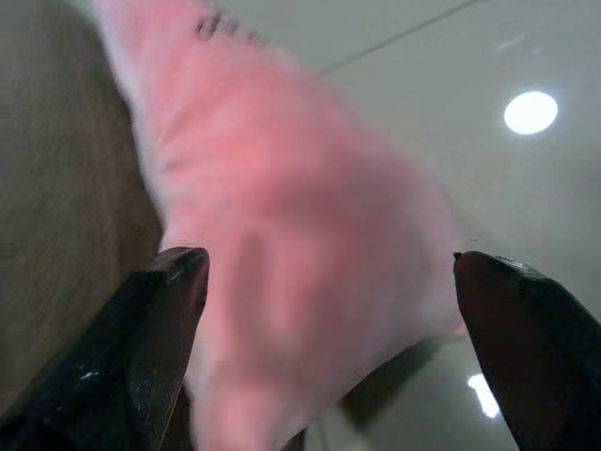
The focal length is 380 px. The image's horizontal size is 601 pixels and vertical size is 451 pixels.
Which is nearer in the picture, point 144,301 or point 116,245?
point 144,301

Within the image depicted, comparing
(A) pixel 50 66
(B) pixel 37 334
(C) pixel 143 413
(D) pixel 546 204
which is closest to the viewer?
(C) pixel 143 413

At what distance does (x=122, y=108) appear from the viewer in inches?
9.59

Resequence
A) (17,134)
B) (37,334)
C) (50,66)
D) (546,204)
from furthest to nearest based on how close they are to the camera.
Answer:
(546,204) → (50,66) → (17,134) → (37,334)

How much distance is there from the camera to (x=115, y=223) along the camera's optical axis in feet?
0.629

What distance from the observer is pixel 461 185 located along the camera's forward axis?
0.463 meters

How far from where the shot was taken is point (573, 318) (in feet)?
0.228

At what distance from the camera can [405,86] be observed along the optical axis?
51.4cm

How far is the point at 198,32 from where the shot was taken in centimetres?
19.6

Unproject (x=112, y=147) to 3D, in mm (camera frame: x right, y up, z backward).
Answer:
(-109, 46, -215)

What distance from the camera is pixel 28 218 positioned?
0.170 m

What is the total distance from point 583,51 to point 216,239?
50.2 cm

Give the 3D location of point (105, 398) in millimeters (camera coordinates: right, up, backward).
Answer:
(-30, -26, -58)

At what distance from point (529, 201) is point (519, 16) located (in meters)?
0.242

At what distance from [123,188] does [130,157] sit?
0.083ft

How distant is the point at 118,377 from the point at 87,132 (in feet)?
0.628

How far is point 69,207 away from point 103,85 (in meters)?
0.106

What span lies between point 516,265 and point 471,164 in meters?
0.413

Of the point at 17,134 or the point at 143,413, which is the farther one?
the point at 17,134

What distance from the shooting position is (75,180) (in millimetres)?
190

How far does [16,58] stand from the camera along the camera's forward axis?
21.3cm

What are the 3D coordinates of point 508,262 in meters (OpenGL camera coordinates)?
(0.048, -0.008, -0.091)

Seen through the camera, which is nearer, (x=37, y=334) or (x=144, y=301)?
(x=144, y=301)
